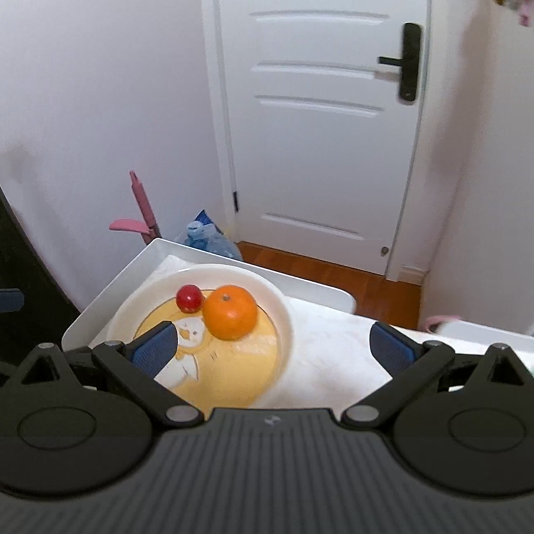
### Before I do anything, I need to know how wide the orange at (229, 310) is. (Unit: millimeters)
57 mm

